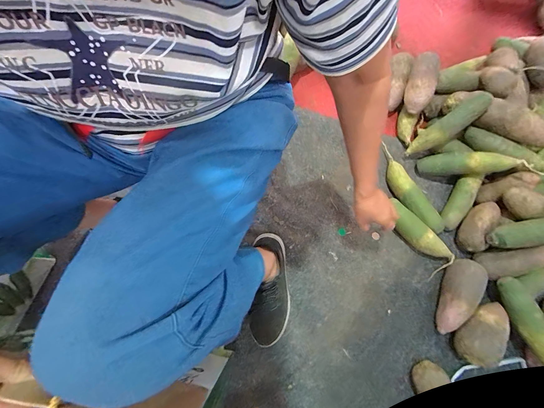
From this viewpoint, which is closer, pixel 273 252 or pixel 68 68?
pixel 68 68

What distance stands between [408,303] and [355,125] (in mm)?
474

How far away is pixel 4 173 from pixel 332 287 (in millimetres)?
613

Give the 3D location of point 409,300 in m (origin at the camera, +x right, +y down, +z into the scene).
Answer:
(0.328, 0.231, 0.590)

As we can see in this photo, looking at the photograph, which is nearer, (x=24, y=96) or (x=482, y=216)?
(x=24, y=96)

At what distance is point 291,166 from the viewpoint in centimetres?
69.4

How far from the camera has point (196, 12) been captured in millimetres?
164

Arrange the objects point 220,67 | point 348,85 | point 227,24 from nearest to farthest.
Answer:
point 227,24, point 220,67, point 348,85

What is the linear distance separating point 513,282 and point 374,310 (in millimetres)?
298

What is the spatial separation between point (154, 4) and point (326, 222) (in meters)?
0.56

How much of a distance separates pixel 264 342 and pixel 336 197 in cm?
39.2

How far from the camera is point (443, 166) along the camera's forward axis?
652 mm

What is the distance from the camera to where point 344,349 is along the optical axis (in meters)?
0.56

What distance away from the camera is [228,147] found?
0.910 ft

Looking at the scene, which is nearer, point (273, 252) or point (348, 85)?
point (348, 85)

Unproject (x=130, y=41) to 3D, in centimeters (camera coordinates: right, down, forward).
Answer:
(-10.7, -12.3, 18.7)

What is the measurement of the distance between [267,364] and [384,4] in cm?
63.6

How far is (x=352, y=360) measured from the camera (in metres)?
0.55

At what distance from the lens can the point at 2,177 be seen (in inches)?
11.87

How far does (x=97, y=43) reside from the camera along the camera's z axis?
18.8 centimetres

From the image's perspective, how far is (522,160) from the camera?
54.6 cm

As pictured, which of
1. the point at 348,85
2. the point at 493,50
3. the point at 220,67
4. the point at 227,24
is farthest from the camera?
the point at 493,50

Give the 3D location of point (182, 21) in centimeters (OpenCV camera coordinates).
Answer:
(-6.3, -12.8, 17.4)
